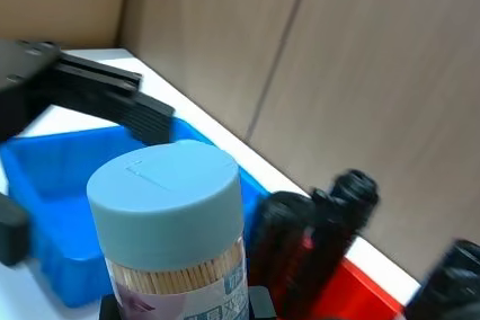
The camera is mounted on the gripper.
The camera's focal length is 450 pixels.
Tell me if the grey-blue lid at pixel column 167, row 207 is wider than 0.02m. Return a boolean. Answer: true
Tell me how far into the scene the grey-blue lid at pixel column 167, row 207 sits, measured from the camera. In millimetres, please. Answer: about 116mm
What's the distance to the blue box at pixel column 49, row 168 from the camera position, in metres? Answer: about 0.481m
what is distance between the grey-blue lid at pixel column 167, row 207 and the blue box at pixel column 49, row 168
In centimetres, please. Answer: about 38.9cm
